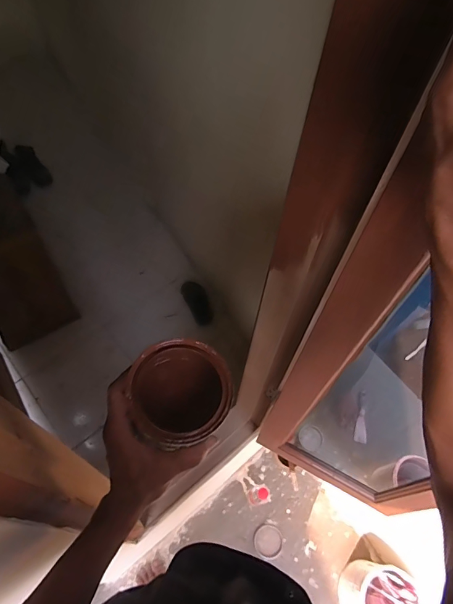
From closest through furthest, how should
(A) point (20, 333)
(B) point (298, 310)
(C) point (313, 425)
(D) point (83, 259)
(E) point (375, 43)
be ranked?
(E) point (375, 43) → (B) point (298, 310) → (C) point (313, 425) → (A) point (20, 333) → (D) point (83, 259)

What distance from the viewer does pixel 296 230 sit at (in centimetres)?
49.5

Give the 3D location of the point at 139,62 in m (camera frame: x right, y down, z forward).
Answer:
(-0.467, -1.289, 2.040)

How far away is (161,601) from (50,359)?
144.6 cm

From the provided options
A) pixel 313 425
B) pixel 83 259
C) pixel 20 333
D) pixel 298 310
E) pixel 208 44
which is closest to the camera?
pixel 298 310

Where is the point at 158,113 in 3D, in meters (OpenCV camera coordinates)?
(-0.367, -1.024, 2.055)

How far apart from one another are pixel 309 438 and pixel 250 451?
23.7cm

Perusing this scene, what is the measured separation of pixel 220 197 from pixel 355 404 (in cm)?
116.5

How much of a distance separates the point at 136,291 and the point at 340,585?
141.4 cm

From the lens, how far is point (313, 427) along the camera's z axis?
142.8cm

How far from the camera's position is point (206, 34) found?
1.81 metres

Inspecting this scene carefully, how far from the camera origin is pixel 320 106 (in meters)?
0.38

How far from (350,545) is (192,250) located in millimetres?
1407

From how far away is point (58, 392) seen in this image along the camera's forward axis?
1.61 m

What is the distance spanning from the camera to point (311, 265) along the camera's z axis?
529 millimetres

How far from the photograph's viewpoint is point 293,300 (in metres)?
0.61

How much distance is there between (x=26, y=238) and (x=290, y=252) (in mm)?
1304

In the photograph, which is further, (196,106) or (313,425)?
(196,106)

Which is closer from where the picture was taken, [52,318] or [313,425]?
[313,425]

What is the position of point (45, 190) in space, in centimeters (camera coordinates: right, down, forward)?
(-104.6, -64.5, 219.3)

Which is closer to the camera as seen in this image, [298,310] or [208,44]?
[298,310]

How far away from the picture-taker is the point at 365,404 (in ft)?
4.67

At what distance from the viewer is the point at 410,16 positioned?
0.29 meters
